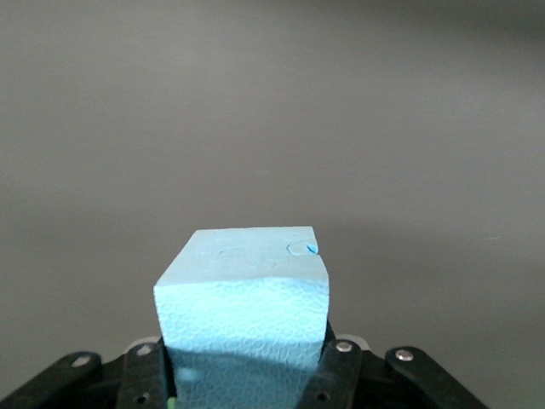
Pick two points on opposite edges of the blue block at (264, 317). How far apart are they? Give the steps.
Actual span ≈ 5.8 cm
Edge pixels: (159, 320), (326, 316)
Apparent span = √((326 − 159)² + (320 − 316)²) = 167 px
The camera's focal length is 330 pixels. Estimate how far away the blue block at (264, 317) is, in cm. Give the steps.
Distance = focal length × actual span ÷ apparent span = 330 × 5.8 ÷ 167 = 11.5 cm
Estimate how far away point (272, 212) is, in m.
0.55
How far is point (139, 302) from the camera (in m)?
0.60
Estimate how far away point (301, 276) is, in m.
0.11
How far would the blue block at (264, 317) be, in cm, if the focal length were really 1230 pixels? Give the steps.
Distance = focal length × actual span ÷ apparent span = 1230 × 5.8 ÷ 167 = 42.7 cm
